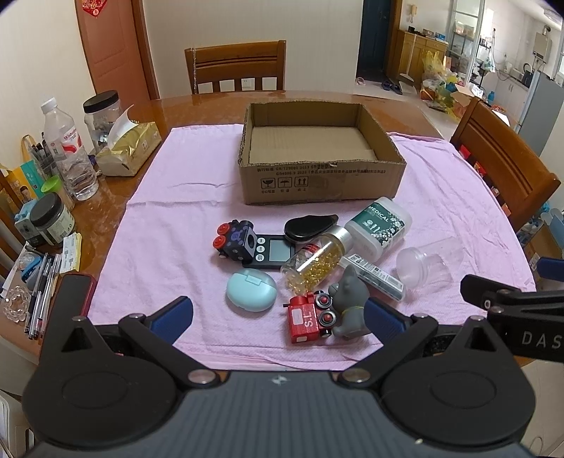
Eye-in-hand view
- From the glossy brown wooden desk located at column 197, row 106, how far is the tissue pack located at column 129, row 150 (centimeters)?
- 31.3 centimeters.
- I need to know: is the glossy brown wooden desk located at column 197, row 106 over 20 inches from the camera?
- Yep.
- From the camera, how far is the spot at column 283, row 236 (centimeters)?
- 35.7 centimeters.
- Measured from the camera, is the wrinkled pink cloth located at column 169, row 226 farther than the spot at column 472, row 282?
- Yep.
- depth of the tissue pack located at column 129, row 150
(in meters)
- 0.436 meters.
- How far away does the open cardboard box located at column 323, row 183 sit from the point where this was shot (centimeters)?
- 37.7 centimeters.
